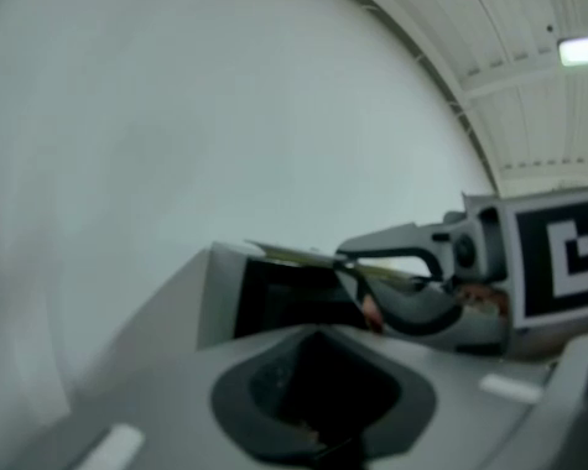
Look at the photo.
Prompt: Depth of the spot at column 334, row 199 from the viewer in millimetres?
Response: 638 mm

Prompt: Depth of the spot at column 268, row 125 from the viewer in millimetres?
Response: 525 mm

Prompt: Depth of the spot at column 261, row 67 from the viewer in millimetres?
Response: 501 mm

